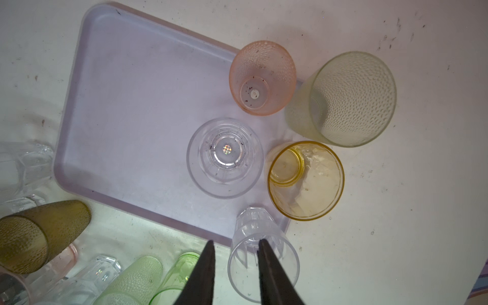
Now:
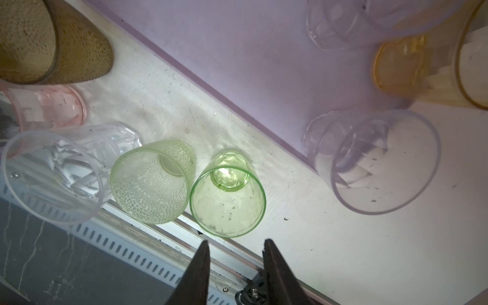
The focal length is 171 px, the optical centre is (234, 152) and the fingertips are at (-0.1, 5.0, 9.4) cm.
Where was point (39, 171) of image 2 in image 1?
out of view
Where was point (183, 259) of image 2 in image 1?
out of view
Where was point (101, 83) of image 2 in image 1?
[85, 231]
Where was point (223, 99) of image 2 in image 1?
[169, 223]
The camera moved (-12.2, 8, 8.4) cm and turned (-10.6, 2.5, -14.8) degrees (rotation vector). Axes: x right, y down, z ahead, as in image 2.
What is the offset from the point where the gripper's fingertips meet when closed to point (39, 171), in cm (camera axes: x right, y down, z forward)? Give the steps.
Match in image 1: out of view, so can't triangulate
Estimated depth ≈ 15.0 cm
Right of the camera = (x − centre x) × depth ÷ focal length = (39 − 234) × 15.0 ÷ 171 = -17.1 cm
Down from the camera = (y − centre y) × depth ÷ focal length = (171 − 152) × 15.0 ÷ 171 = 1.7 cm
Offset = (right, down, depth) − fingertips = (-17.1, 1.7, 15.0) − (-0.1, 5.0, 9.4) = (-17.0, -3.3, 5.6) cm
Between the fingers? no
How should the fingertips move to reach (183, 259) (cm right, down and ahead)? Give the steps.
Match in image 1: out of view, so can't triangulate
Estimated depth ≈ 27.9 cm
Right of the camera ≈ -8.3 cm
Down from the camera ≈ 16.4 cm
Offset = (right, down, depth) − fingertips = (-8.3, 16.4, 27.9) − (-0.1, 5.0, 9.4) = (-8.2, 11.4, 18.5) cm
Between the fingers? no
